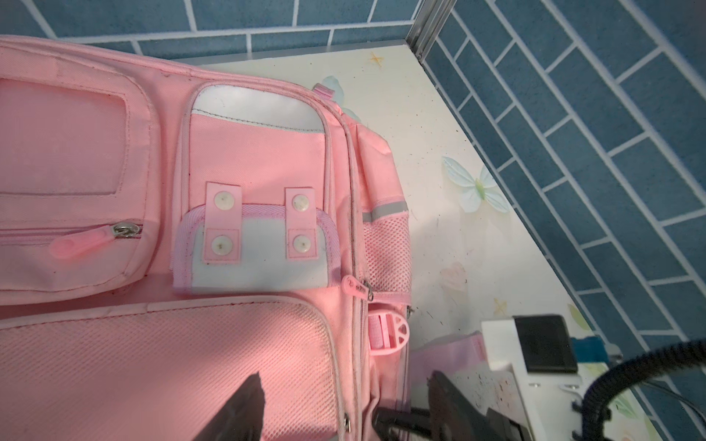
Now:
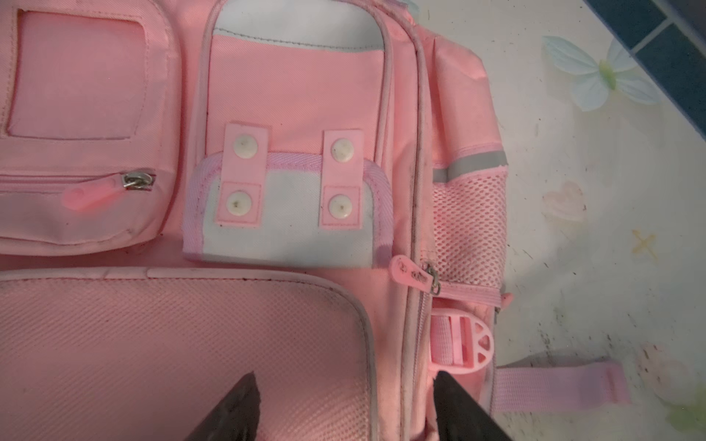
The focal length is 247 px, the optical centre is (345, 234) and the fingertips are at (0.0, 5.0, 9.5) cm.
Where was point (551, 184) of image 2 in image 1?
[445, 262]
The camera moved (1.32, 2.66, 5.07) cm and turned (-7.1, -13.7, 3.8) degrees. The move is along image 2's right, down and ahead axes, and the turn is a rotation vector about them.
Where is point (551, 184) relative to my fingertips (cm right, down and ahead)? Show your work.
Match in image 1: (445, 262)
Lens distortion: small, but non-square pixels can throw off triangulation
Estimated depth ≈ 20.6 cm
Right of the camera ≈ 17.2 cm
Down from the camera ≈ -4.0 cm
From the fingertips = (right, down, depth) - fingertips = (17.2, -4.0, 20.6) - (0.0, 5.0, 9.5) = (17.2, -9.0, 11.1) cm
Is that point where the fingertips would close? no
